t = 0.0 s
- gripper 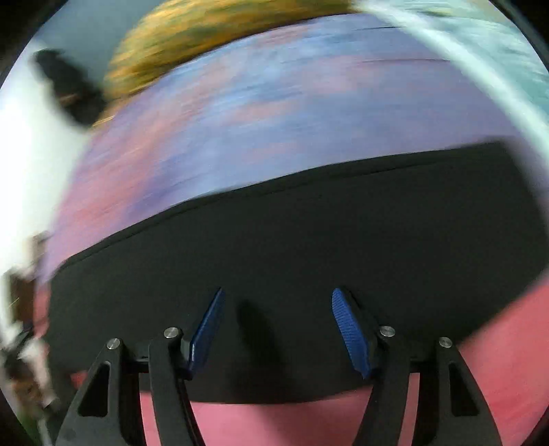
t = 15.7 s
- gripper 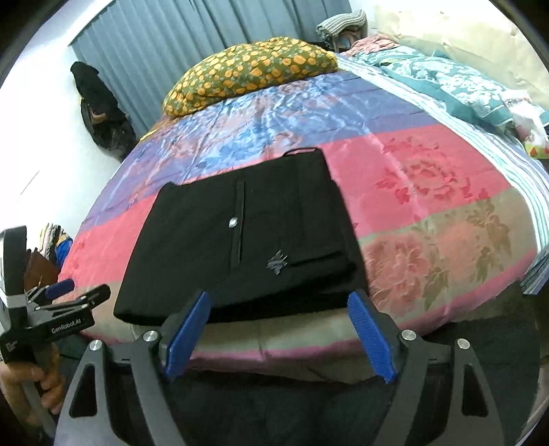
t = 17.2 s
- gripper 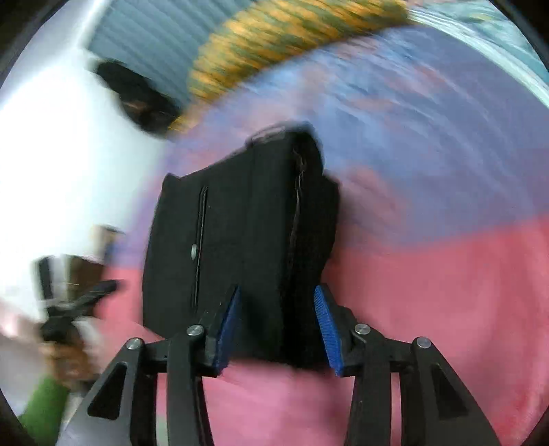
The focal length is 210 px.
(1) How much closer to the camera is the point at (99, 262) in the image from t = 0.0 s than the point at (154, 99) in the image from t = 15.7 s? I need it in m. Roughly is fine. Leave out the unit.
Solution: 1.57
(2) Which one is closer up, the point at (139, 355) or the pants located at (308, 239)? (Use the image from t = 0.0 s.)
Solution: point at (139, 355)
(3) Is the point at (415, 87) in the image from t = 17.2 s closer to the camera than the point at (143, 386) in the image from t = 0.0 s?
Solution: Nope.
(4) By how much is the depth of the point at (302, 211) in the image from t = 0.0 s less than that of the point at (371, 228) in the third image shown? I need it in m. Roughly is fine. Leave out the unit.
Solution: 0.03
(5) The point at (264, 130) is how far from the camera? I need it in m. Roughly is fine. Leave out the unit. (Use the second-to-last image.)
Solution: 0.47
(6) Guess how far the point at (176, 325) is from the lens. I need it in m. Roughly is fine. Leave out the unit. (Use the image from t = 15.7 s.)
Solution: 0.08
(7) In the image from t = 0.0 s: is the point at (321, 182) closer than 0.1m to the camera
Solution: Nope.
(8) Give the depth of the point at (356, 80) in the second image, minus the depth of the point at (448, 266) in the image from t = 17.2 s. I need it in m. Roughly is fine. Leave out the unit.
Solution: 0.50
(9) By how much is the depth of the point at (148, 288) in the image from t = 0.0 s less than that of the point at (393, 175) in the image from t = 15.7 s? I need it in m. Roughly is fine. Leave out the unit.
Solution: 0.14
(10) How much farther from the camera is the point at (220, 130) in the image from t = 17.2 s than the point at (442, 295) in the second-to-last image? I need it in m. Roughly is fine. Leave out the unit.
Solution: 0.29
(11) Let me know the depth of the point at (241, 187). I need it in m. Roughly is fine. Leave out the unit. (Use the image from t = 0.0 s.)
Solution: 0.14
